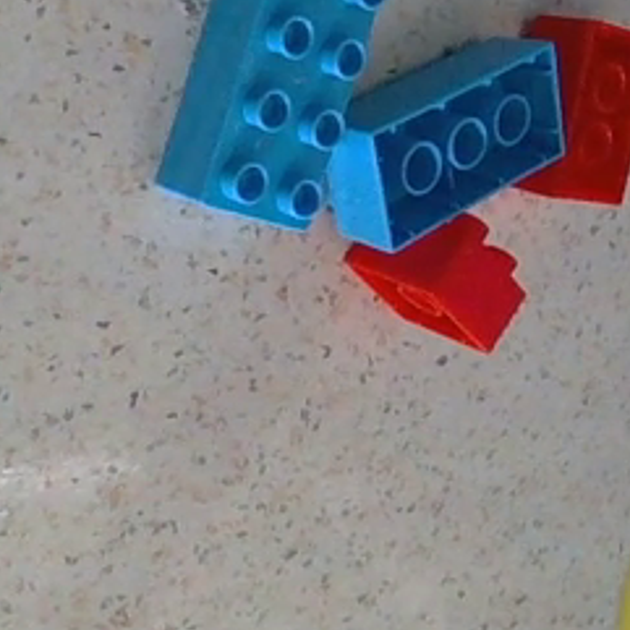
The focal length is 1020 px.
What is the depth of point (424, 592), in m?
0.318
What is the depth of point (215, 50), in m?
0.222
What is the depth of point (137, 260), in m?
0.233
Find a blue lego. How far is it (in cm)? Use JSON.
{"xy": [296, 1], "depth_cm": 21.6}
